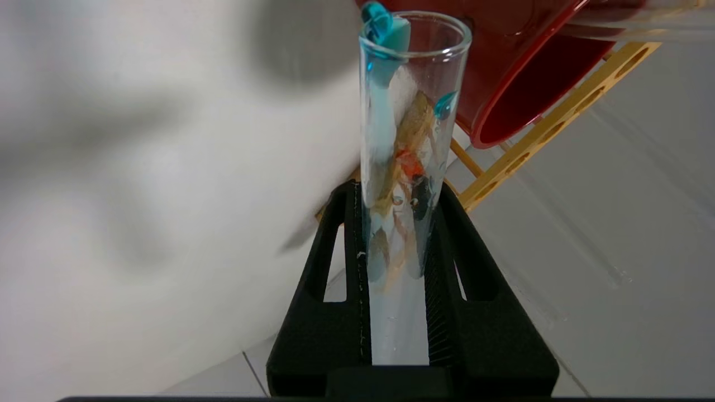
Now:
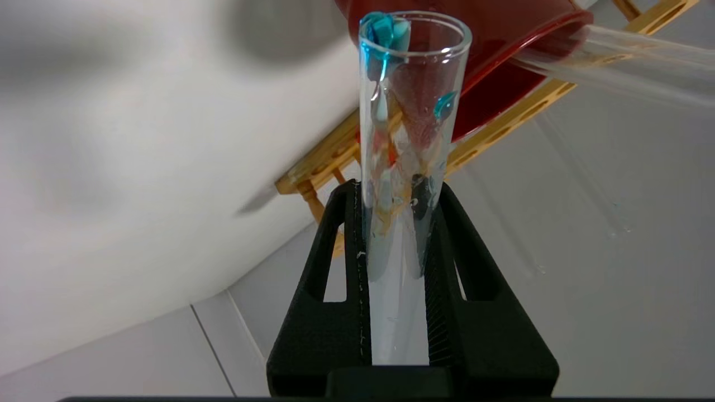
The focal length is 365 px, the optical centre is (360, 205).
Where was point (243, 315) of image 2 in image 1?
hidden
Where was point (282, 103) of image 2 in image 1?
[315, 127]
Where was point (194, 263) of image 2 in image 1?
[241, 307]
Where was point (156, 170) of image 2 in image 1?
[195, 209]
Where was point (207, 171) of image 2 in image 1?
[246, 207]
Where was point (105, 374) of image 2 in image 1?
out of view
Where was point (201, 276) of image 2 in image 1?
[250, 320]
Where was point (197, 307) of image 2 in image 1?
[248, 354]
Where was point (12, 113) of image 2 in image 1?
[48, 159]
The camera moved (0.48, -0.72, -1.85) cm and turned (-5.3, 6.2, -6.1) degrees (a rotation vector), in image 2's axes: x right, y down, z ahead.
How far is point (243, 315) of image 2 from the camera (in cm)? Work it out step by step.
Same point in image 1: hidden, so can't triangulate
Estimated depth: about 70.6 cm
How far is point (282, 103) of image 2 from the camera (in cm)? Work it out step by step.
Same point in image 1: (315, 127)
Lens distortion: small
Without the rotation = (315, 127) rotated by (5.3, -6.2, 6.1) degrees = (283, 82)
Parallax in y = 82 - 103 = -21 px
Pixels from centre = 82 - 205 = -123 px
Depth = (focal length * move down - pixels from centre * move ahead) / parallax = (365 * (-0.72) - (-123) * (-1.85)) / (-21) = (-262.8 - 227.55) / (-21) = -490.35 / (-21) = 23.4 cm
